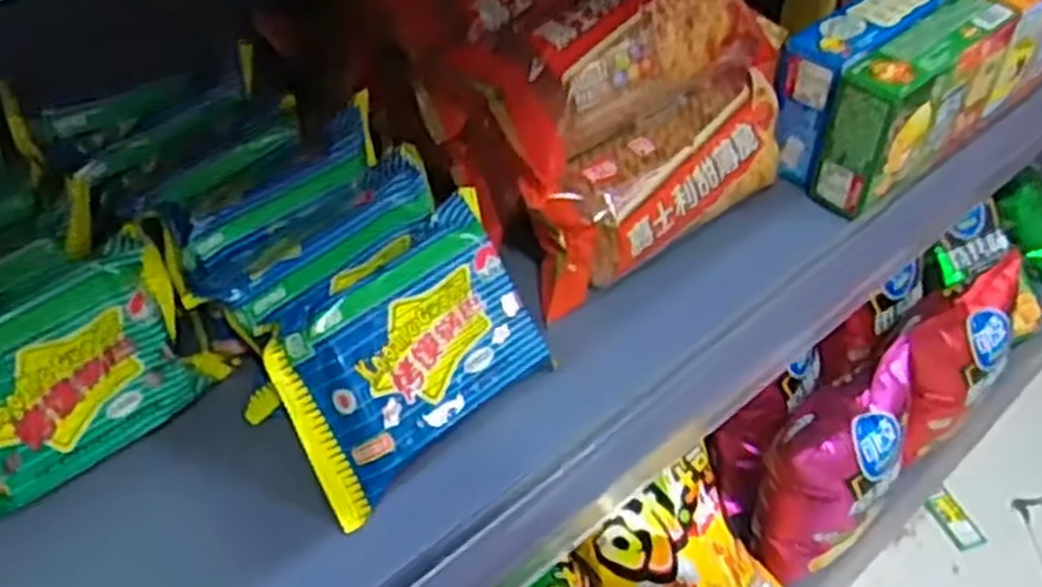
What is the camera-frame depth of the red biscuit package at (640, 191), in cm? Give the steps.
Opposite edges: (539, 263), (776, 107)
Physical span across the line of sight ≈ 16.7 cm
Apparent span = √((776 - 539)² + (263 - 107)²) = 284 px
Focal length ≈ 960 px
Depth = focal length × physical span / apparent span = 960 × 16.7 / 284 = 56.5 cm
